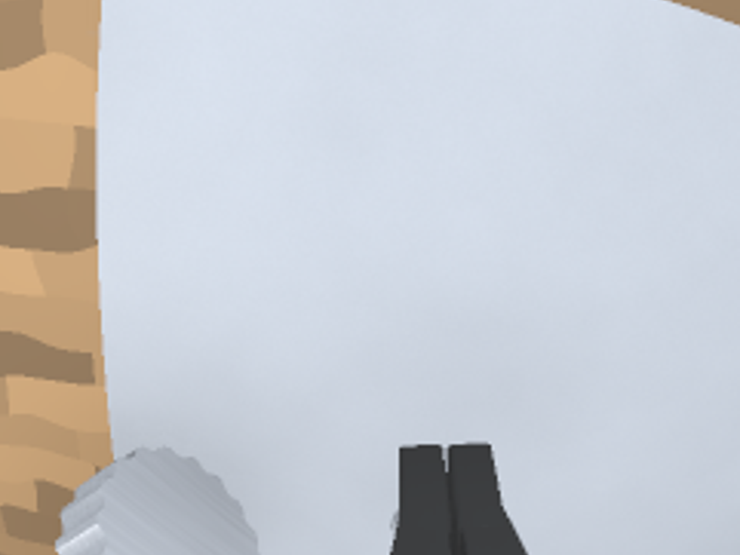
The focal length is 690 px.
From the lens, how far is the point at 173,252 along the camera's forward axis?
0.426ft

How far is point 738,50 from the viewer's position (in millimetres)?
107

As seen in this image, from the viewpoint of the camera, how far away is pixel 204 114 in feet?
0.384

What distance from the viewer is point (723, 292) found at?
0.131m

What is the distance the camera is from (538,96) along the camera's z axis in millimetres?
114

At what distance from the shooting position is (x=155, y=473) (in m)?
0.140
